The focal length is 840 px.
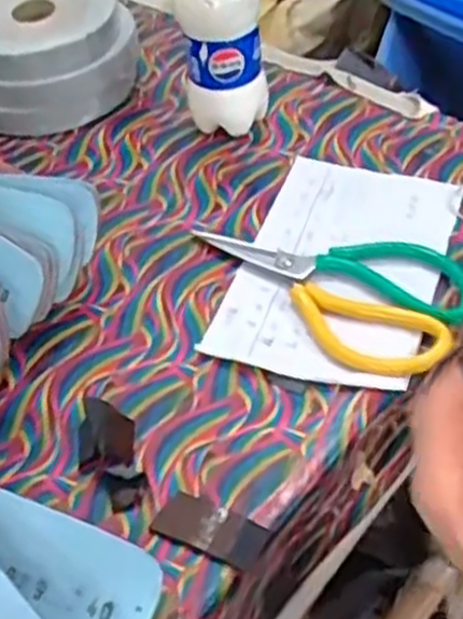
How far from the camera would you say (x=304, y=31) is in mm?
1008

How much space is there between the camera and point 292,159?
631 millimetres

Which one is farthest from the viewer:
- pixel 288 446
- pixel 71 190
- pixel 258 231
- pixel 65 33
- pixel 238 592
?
pixel 65 33

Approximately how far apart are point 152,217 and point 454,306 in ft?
0.729

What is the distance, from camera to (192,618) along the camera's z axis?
0.405 m

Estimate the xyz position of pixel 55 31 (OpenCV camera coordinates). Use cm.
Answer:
(-13.8, -21.7, 64.8)

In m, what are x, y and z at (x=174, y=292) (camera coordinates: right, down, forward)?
(-0.037, -0.011, 0.553)

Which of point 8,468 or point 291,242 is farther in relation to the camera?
point 291,242

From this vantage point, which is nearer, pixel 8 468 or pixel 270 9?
pixel 8 468

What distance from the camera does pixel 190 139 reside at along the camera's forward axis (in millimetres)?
657

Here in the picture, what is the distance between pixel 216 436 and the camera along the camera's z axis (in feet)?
1.553

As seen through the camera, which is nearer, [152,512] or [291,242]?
[152,512]

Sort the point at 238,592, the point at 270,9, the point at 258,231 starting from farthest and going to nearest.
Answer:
the point at 270,9 > the point at 258,231 > the point at 238,592

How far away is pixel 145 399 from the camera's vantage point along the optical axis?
1.622 ft

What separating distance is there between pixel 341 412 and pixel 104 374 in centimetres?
14.5

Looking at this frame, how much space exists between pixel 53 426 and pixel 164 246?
154 millimetres

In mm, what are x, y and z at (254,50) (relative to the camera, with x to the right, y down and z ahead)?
(17, -190, 607)

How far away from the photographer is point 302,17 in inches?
40.62

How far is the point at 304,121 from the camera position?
2.154 ft

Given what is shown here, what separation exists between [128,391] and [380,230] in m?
0.217

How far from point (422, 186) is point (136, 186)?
210 mm

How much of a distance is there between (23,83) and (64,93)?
0.033m

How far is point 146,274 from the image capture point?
56.4 centimetres
